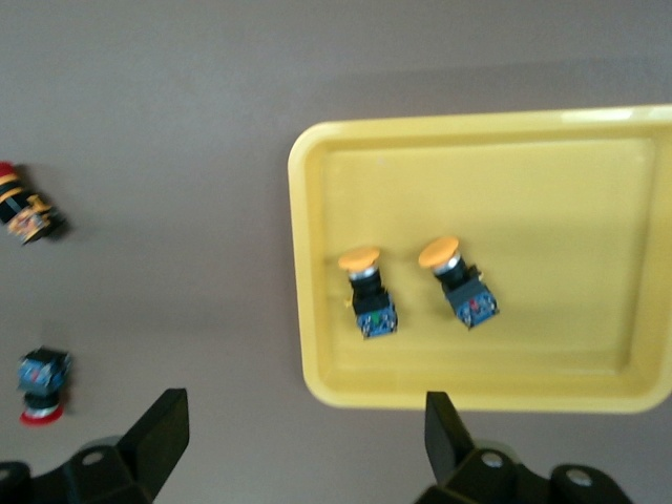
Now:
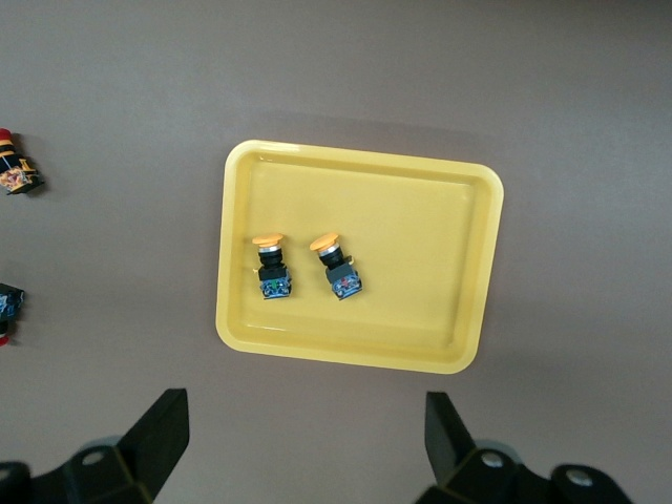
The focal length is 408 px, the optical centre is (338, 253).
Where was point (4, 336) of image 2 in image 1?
[58, 407]
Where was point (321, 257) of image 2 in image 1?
[438, 276]
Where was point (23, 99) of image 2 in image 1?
[19, 118]
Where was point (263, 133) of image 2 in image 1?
[332, 111]
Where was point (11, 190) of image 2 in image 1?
[26, 239]
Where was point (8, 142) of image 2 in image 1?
[13, 177]
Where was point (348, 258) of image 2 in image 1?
[473, 270]
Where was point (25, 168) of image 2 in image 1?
[38, 207]
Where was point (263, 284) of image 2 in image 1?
[360, 319]
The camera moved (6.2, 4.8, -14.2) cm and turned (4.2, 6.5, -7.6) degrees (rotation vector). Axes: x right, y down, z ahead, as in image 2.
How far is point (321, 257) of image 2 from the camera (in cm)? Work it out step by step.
In image 1: (438, 276)
Lens distortion: small
Without the rotation = (438, 276) rotated by (-4.2, -6.5, 7.6) degrees = (385, 315)
Disparity in x = 385 - 321 = 64 px
Pixels from centre = 385 - 338 = 47 px
Depth = (focal length · move right - pixels from centre · move ahead) / disparity = (408 · 6.2 - 47 · (-14.2)) / 64 = (2529.6 - (-667.4)) / 64 = 3197 / 64 = 50.0 cm
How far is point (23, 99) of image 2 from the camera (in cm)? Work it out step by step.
In image 1: (19, 118)
Lens distortion: small
Without the rotation = (19, 118) rotated by (-4.2, -6.5, 7.6) degrees = (-32, 92)
Disparity in x = -32 - 23 = -55 px
Pixels from centre = -32 - 338 = -370 px
Depth = (focal length · move right - pixels from centre · move ahead) / disparity = (408 · 6.2 - (-370) · (-14.2)) / (-55) = (2529.6 - 5254) / (-55) = -2724.4 / (-55) = 49.5 cm
